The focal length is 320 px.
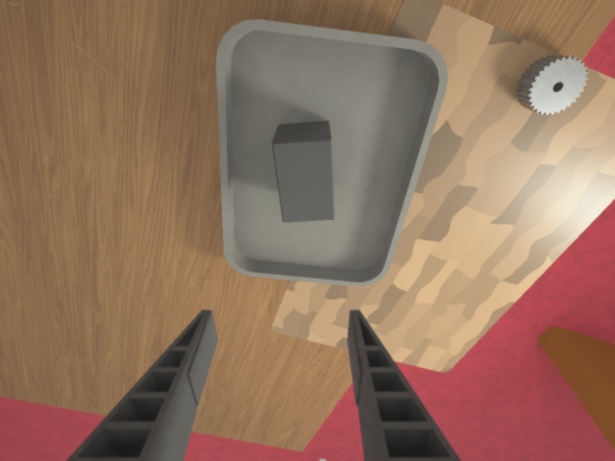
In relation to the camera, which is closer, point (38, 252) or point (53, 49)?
point (53, 49)

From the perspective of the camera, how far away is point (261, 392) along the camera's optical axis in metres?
0.503

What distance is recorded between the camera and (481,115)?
272 millimetres

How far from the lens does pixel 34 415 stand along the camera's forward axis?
1.950 m

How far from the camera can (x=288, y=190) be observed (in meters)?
0.251

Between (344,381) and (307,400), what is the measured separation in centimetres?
7.9

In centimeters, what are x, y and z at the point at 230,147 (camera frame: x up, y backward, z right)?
(7.3, -27.9, -6.8)

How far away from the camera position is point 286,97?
10.43 inches

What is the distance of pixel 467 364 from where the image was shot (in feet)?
5.232

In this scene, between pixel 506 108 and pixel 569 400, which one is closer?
pixel 506 108

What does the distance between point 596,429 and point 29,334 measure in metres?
2.764

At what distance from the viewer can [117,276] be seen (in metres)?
0.379

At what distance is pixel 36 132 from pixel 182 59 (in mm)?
156

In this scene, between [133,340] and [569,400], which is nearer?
[133,340]

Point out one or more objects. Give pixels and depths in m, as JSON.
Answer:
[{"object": "tray", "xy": [367, 144], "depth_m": 0.284}, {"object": "gear", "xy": [552, 84], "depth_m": 0.240}, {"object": "block", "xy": [305, 171], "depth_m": 0.242}]

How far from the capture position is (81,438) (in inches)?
82.50

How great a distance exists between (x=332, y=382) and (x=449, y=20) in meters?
0.465

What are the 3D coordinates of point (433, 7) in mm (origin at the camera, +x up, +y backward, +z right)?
(163, -232, 92)
